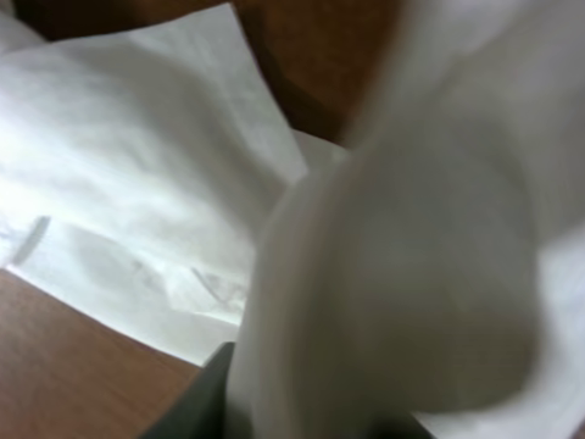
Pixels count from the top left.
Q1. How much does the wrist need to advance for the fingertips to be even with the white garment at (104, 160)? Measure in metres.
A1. 0.076 m

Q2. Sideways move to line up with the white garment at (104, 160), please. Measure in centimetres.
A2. left 7.0 cm

